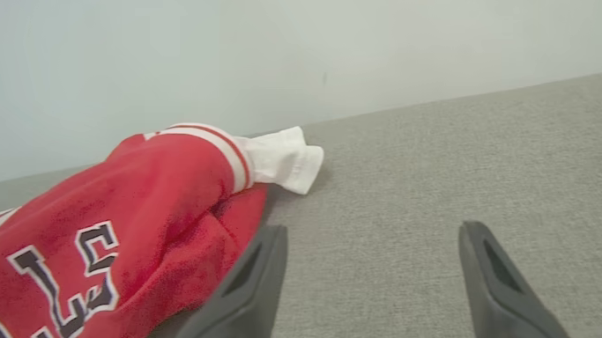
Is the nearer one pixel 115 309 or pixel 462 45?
pixel 115 309

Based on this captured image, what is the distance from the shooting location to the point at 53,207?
254mm

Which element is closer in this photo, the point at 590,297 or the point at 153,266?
the point at 590,297

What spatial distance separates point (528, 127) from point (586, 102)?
66mm

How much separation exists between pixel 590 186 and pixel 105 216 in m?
0.278

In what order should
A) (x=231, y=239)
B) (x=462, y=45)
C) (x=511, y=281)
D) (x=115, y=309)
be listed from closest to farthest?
(x=511, y=281) → (x=115, y=309) → (x=231, y=239) → (x=462, y=45)

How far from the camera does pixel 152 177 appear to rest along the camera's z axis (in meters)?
0.263

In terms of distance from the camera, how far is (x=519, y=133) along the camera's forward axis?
0.306 metres

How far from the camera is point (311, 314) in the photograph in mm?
215

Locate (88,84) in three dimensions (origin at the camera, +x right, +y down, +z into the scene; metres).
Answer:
(-0.286, -0.114, 0.673)

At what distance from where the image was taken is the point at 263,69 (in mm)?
610

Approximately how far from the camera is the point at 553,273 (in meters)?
0.187

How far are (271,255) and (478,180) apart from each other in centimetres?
20.8

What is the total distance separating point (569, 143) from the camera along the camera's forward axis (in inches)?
10.84

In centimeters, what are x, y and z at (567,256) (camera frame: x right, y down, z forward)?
(13.3, 4.3, 19.2)

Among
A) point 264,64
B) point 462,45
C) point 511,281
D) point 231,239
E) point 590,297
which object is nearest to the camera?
point 511,281

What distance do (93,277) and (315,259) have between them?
11.1cm

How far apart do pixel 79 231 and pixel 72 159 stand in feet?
1.768

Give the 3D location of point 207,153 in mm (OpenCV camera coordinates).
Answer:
(-54, -8, 277)

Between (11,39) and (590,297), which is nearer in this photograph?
(590,297)

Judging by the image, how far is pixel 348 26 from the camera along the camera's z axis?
561 mm

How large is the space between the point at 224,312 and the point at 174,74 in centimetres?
59.7

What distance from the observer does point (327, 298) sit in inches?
8.69
